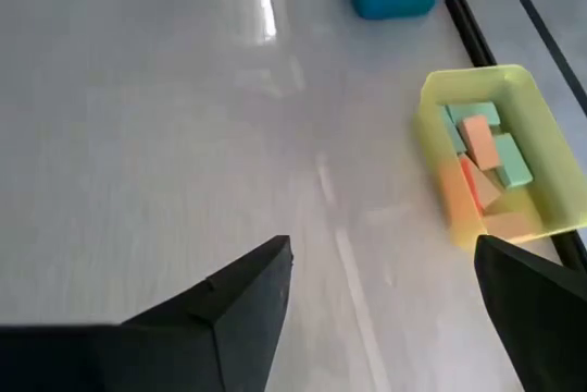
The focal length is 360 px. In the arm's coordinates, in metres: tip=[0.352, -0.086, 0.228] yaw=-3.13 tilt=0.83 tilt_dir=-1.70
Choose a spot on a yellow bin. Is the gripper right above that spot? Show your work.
Yellow bin: pixel (557, 200)
Going straight down, the gripper lands at: (318, 329)
Offset right in the image ≈ 0.244 m
Offset up in the image ≈ 0.126 m
Image right, in the arm's axes = (cos(yaw), sin(yaw)) = (cos(-3.13), sin(-3.13)) = (-1.000, -0.012)
Image up, in the arm's axes = (-sin(yaw), cos(yaw)) = (0.012, -1.000)
Move = offset right · image right + offset up · image up = 0.244 · (-1.000, -0.012) + 0.126 · (0.012, -1.000) = (-0.242, -0.129) m
New position = tip + move = (0.352, -0.086) + (-0.242, -0.129) = (0.110, -0.215) m
Length of the move = √((-0.242)² + (-0.129)²) = 0.274 m
Lined up (within 0.02 m)? 0.274 ≥ 0.02, so no
